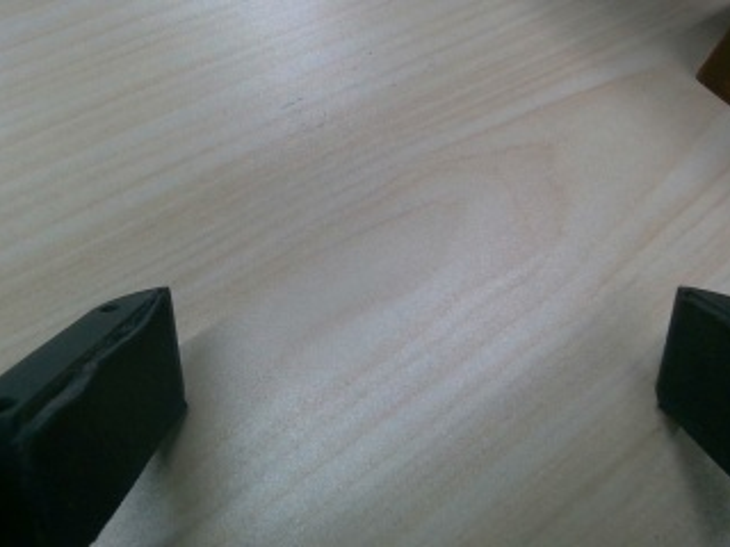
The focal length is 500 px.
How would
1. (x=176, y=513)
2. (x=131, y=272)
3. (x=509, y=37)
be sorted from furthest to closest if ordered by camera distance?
(x=509, y=37), (x=131, y=272), (x=176, y=513)

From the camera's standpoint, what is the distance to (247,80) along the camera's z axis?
13.9 cm

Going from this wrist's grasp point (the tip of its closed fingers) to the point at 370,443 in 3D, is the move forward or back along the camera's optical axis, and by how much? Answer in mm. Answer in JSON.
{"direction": "back", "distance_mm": 19}

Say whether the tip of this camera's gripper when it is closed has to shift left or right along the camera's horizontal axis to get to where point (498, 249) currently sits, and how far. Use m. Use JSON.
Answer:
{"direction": "right", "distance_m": 0.020}

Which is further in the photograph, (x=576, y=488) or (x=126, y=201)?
(x=126, y=201)

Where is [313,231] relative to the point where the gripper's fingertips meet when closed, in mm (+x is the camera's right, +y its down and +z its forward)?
(-23, -17, 3)

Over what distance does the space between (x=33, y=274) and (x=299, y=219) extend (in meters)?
0.062

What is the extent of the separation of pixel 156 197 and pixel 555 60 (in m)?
0.116

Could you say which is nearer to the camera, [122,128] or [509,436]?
[509,436]

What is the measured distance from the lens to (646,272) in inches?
4.35

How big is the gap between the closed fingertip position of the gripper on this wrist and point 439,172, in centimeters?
3.5

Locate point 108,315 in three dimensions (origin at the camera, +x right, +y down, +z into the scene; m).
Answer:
(-0.038, 0.006, 0.073)

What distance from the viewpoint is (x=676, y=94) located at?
135mm

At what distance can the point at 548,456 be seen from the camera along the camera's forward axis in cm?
9.3

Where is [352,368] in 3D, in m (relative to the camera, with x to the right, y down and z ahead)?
(-0.002, 0.019, 0.101)

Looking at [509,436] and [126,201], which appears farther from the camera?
[126,201]

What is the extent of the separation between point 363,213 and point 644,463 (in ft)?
0.255

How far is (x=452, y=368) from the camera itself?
3.98 inches

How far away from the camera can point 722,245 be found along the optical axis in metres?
0.113

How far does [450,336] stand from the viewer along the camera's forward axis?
10.4cm

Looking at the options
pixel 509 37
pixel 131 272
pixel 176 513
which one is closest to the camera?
pixel 176 513

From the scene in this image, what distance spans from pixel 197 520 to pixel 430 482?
4.3 cm

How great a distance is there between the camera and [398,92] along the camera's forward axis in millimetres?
136

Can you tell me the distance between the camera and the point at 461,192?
0.121m

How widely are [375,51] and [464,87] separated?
0.094ft

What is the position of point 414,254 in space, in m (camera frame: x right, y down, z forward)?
(0.011, -0.004, 0.113)

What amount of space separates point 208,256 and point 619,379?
0.303 feet
